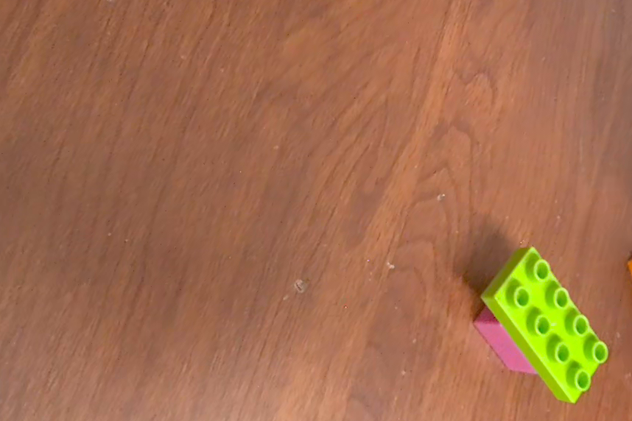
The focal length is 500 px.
Input: What is the length of the lime-green brick at column 527, row 300 at its widest or tallest, whichever is longer? Tell me briefly.
Output: It measures roughly 0.065 meters.
Input: From this vantage point, how far off is the lime-green brick at column 527, row 300? Tell me briefly.
Output: Roughly 0.221 meters.
Input: What's the depth to the pink brick at column 488, row 325? Tell me briefly.
Output: That's 0.233 meters.
